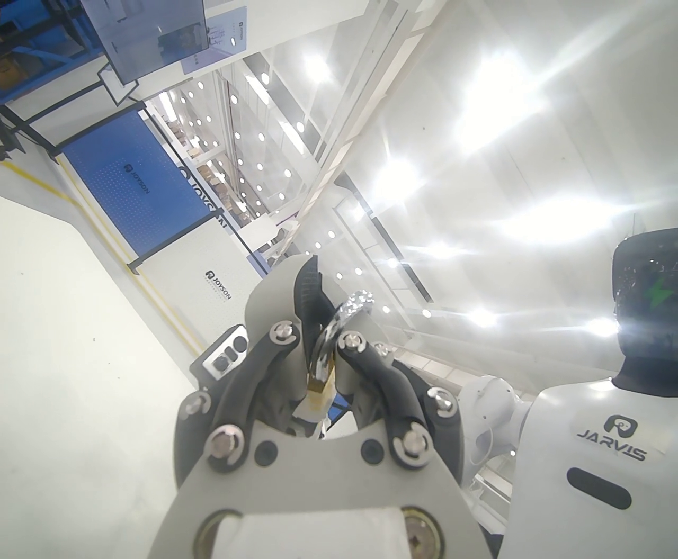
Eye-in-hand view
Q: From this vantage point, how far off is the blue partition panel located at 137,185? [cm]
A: 253 cm
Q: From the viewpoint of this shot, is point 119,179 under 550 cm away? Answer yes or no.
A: yes
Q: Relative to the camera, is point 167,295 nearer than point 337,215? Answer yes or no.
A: yes
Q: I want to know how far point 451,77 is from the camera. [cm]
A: 346 cm
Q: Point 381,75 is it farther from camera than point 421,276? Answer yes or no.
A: no
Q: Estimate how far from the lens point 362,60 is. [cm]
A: 406 cm
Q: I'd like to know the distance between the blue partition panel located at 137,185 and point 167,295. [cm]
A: 118 cm
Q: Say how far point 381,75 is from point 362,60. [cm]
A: 53 cm
